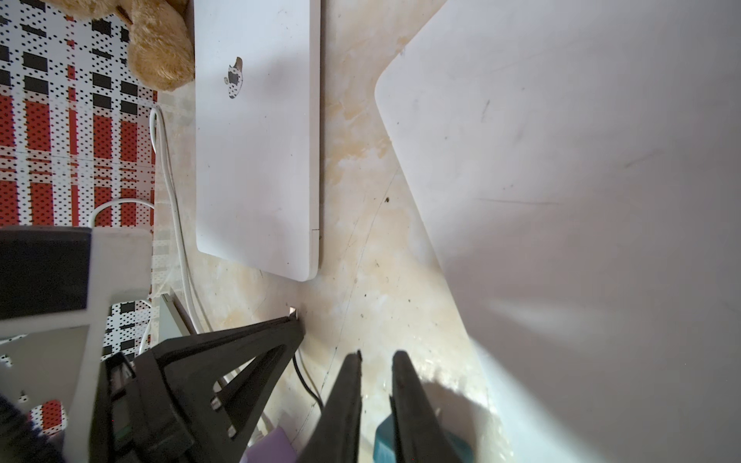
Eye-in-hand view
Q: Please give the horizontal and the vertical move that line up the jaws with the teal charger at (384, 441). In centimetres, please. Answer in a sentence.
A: Shift it 0.5cm right and 4.8cm down.
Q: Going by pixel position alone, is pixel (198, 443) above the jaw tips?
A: No.
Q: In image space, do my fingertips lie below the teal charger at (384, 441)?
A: No.
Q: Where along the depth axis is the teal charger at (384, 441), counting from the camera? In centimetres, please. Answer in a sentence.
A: It's roughly 12.0cm from the lens.
